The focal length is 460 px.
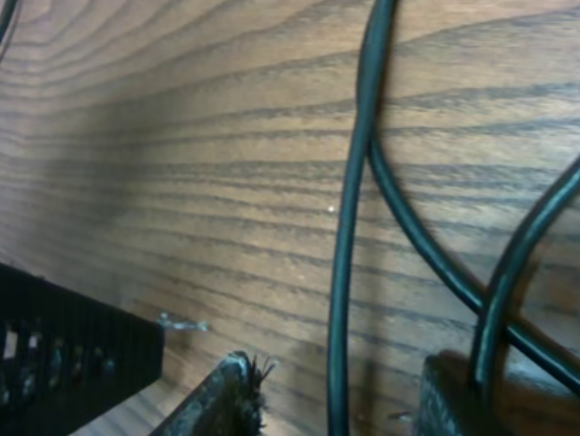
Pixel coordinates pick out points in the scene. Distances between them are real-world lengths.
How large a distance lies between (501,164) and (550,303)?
1.25 inches

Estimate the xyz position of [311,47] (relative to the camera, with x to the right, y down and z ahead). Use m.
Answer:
(0.007, -0.052, 0.139)

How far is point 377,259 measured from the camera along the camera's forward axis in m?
0.111

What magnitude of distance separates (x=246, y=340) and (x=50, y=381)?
0.149ft

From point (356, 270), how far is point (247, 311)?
3.5cm

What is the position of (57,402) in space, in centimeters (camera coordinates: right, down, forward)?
(-5.0, 4.0, 10.8)

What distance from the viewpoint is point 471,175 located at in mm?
102

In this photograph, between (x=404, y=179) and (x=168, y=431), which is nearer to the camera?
(x=168, y=431)

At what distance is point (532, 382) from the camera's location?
0.086 meters

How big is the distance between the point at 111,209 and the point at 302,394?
103 mm

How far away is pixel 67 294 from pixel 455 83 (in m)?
0.104

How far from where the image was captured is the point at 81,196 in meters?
0.189

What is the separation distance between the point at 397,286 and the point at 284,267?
0.033m

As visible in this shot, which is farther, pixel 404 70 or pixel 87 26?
pixel 87 26

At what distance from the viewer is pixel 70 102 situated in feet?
0.693

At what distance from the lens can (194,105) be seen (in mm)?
163

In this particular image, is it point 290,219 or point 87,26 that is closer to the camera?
point 290,219

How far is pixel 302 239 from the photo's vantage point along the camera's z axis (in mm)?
125

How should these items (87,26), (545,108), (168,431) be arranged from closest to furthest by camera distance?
(168,431) → (545,108) → (87,26)

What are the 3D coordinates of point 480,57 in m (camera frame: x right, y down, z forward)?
(0.046, -0.039, 0.107)

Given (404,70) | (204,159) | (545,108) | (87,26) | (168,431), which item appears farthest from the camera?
(87,26)

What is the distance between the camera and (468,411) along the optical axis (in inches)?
2.63

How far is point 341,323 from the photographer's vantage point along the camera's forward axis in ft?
0.347
